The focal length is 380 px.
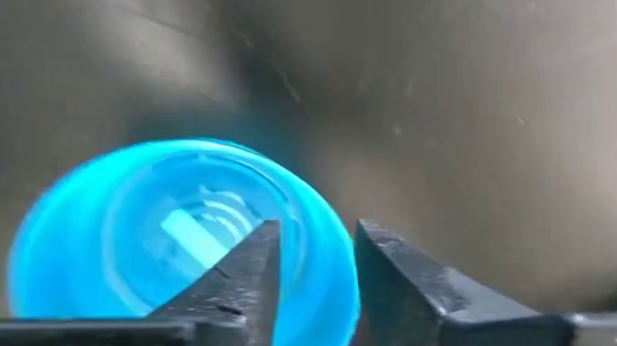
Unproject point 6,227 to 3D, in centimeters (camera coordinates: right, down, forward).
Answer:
(-12.9, 2.3, 15.6)

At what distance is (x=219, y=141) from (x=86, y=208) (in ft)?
0.185

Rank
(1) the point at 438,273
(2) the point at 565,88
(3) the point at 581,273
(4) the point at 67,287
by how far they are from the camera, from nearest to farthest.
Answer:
1. (1) the point at 438,273
2. (4) the point at 67,287
3. (2) the point at 565,88
4. (3) the point at 581,273

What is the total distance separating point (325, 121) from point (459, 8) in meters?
0.072

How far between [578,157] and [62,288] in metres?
0.233

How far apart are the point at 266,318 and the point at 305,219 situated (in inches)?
3.02

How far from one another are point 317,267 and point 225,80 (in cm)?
8.4

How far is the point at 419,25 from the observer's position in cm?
16.1

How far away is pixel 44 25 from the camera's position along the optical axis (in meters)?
0.138

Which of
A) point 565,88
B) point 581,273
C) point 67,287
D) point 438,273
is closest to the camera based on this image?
point 438,273

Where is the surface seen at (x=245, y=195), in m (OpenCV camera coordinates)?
(-0.026, 0.010, 0.159)

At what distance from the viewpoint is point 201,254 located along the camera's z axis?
6.44 inches

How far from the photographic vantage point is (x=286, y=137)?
0.540 feet

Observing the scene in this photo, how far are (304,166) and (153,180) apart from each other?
0.207 ft

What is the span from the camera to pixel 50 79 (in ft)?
0.469

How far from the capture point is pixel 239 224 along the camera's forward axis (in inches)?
6.42

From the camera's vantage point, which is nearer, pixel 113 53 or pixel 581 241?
pixel 113 53

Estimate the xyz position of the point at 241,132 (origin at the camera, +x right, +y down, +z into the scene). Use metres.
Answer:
(-0.028, -0.017, 0.161)

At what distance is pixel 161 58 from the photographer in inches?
5.80

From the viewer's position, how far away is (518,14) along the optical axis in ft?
0.544

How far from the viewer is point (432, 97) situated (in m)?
0.171

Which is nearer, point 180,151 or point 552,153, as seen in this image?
point 180,151
